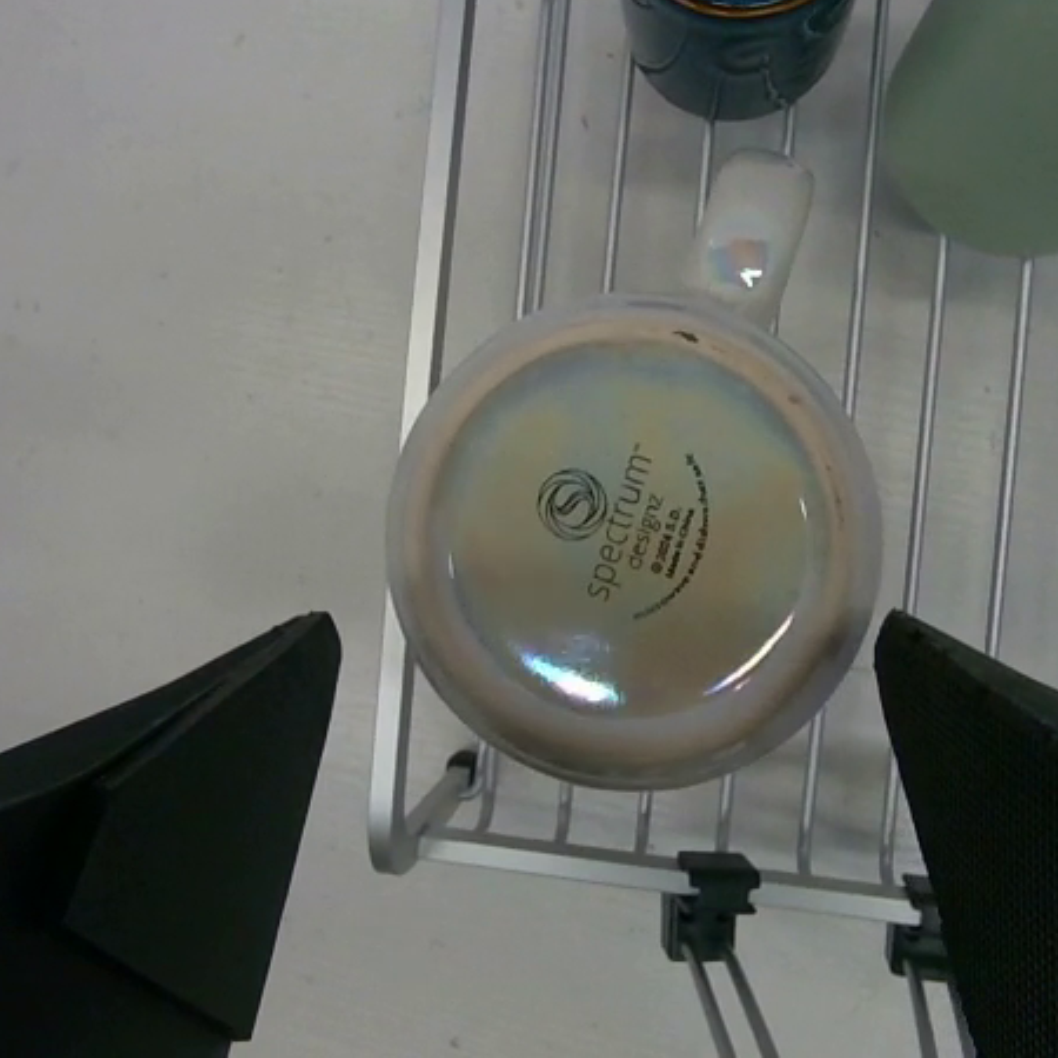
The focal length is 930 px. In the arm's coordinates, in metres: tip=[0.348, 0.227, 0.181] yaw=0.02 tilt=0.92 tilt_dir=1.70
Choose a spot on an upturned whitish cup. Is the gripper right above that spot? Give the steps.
Upturned whitish cup: pixel (633, 546)
Going straight down, the gripper lands at: (607, 615)
Gap right in the image ≈ 0.004 m
Gap up in the image ≈ 0.012 m
Image right, in the arm's axes = (cos(yaw), sin(yaw)) = (cos(0.02), sin(0.02)) = (1.000, 0.020)
Image up, in the arm's axes = (-sin(yaw), cos(yaw)) = (-0.020, 1.000)
Move = gap right × image right + gap up × image up = 0.004 × (1.000, 0.020) + 0.012 × (-0.020, 1.000) = (0.004, 0.012) m
New position = tip + move = (0.348, 0.227) + (0.004, 0.012) = (0.352, 0.239) m
Distance to move = √(0.004² + 0.012²) = 0.013 m
Lined up (within 0.02 m)? 0.013 < 0.02, so yes
